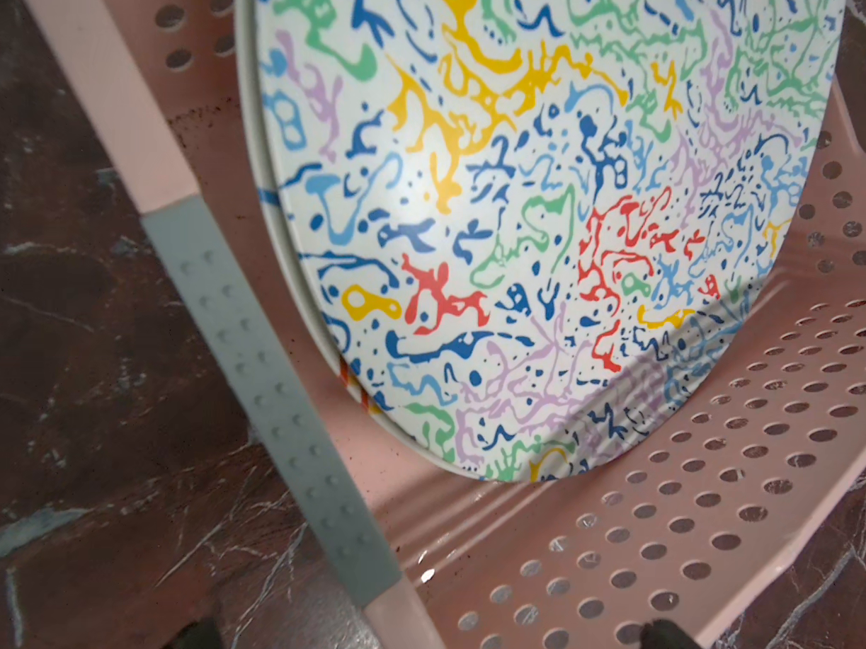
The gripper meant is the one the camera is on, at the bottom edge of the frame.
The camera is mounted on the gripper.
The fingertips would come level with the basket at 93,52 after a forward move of 3.4 cm.
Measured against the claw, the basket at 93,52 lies left.
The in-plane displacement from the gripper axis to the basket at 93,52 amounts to 5.7 cm to the left and 9.7 cm up.
